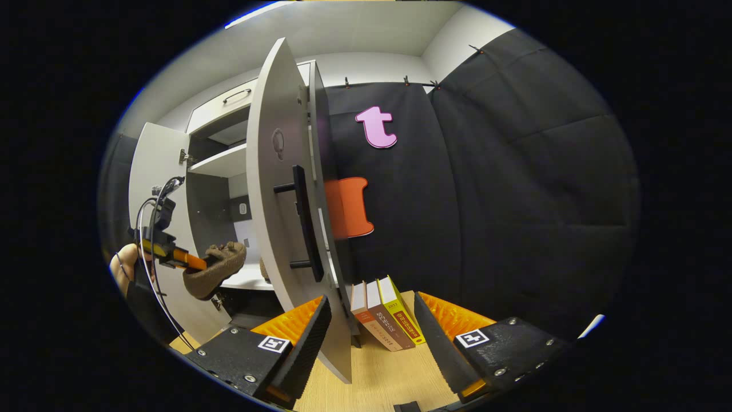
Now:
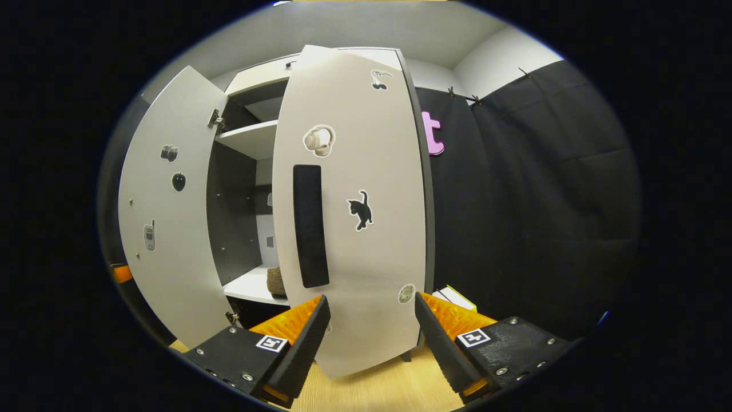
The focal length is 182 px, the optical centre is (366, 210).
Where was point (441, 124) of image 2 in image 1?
[392, 116]
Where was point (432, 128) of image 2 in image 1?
[382, 122]
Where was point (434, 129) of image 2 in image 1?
[385, 122]
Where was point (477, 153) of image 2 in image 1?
[434, 140]
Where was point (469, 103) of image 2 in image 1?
[427, 89]
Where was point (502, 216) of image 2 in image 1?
[468, 201]
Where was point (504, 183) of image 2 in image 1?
[467, 167]
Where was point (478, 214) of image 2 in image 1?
[439, 201]
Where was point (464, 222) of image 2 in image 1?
[424, 210]
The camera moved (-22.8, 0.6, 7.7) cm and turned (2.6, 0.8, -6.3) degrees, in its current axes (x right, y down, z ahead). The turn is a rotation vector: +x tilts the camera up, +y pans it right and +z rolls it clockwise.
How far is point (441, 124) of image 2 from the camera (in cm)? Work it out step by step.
Same point in image 1: (392, 116)
Lens distortion: too large to triangulate
Depth by eye ≈ 89.6 cm
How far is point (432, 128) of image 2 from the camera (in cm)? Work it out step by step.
Same point in image 1: (382, 122)
Lens distortion: too large to triangulate
Depth by eye ≈ 87.7 cm
